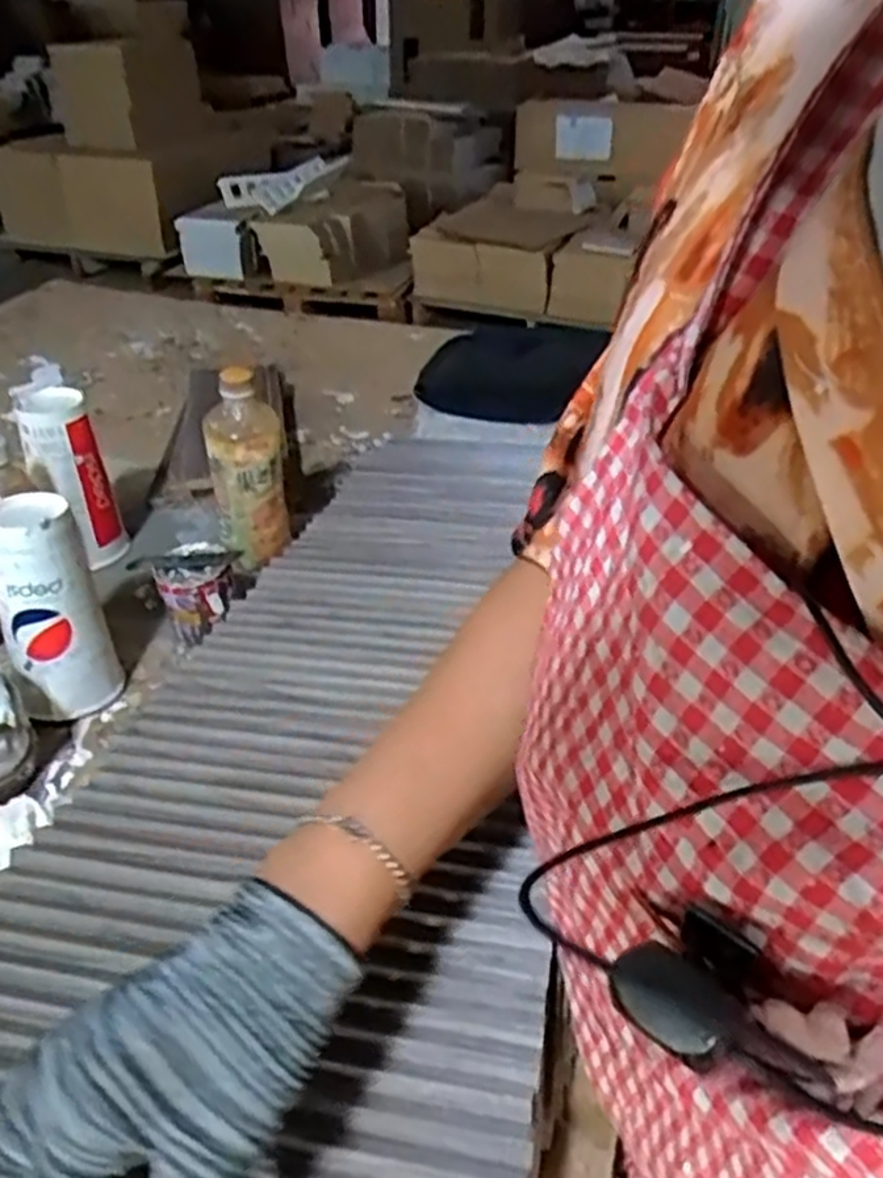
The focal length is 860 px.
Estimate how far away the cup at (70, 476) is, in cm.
86.0
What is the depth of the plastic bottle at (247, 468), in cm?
84.0
